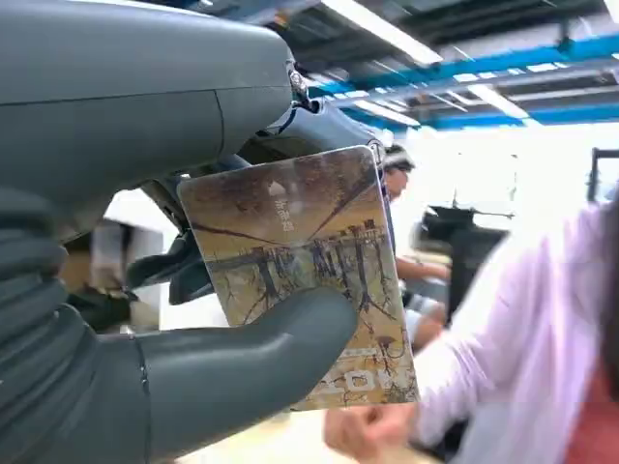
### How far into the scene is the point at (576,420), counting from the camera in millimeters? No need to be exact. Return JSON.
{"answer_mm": 523}

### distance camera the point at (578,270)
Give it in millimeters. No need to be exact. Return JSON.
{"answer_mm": 537}

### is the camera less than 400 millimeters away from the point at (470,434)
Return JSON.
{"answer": false}

